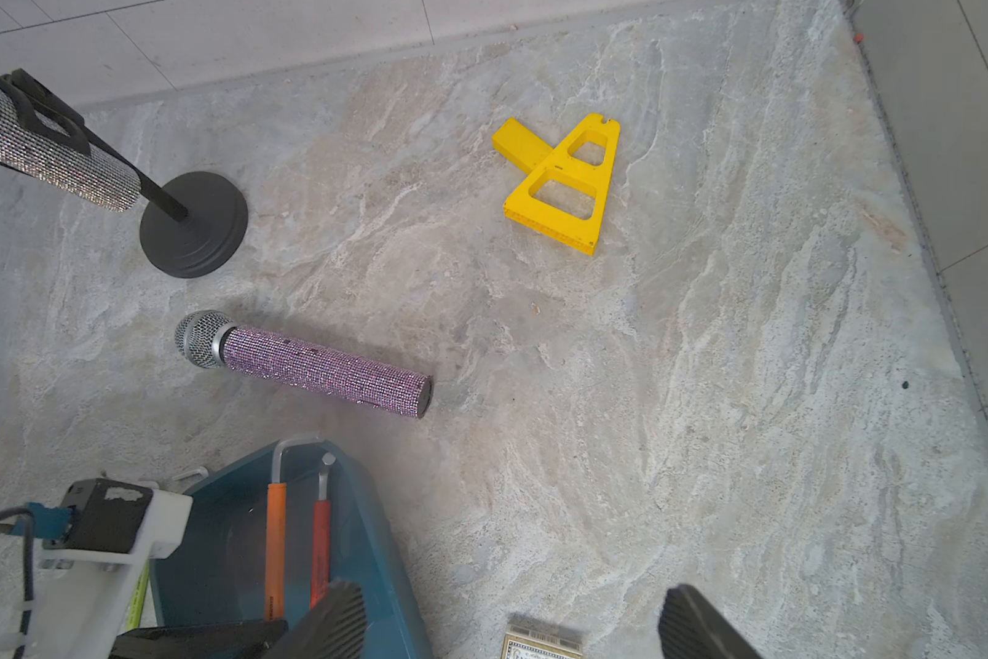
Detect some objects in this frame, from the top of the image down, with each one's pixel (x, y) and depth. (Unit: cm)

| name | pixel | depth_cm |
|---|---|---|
| yellow plastic triangular object | [543, 163] | 44.0 |
| pink glittery microphone | [207, 338] | 40.2 |
| red screwdriver | [321, 543] | 36.1 |
| orange screwdriver | [274, 578] | 32.4 |

